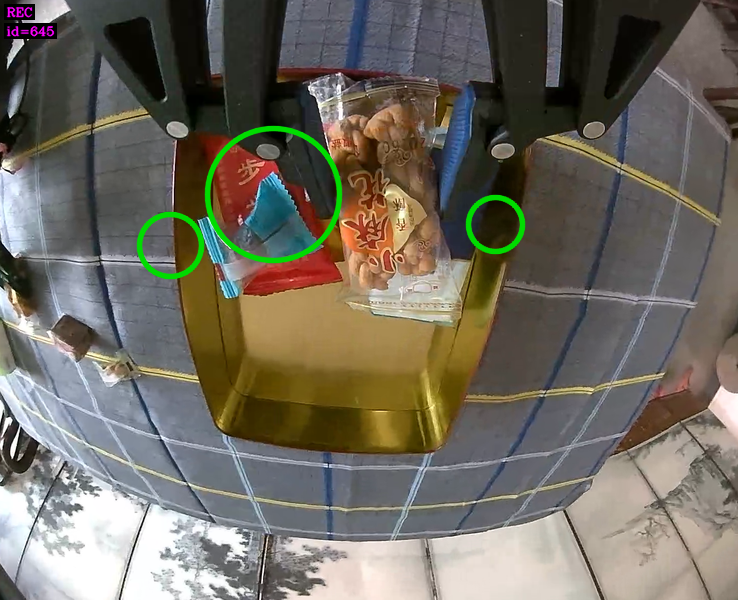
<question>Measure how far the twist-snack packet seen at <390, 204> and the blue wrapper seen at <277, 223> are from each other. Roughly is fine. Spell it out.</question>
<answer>Two inches</answer>
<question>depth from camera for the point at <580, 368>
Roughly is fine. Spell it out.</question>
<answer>Ten inches</answer>
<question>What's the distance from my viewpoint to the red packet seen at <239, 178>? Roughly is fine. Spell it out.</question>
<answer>Six inches</answer>
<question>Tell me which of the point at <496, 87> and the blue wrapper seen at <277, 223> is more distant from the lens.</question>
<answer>The blue wrapper seen at <277, 223></answer>
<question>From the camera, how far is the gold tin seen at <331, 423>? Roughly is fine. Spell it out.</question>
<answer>Nine inches</answer>
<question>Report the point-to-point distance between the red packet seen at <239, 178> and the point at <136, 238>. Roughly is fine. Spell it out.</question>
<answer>Five inches</answer>
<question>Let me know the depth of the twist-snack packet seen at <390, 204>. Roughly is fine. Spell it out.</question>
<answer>Four inches</answer>
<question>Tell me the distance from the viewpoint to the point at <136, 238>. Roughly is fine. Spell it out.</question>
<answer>Seven inches</answer>
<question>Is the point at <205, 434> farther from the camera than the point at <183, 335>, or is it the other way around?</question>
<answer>The point at <205, 434></answer>
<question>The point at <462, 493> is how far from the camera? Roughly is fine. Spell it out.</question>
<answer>Thirteen inches</answer>
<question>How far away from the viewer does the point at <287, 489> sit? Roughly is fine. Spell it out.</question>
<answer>Thirteen inches</answer>
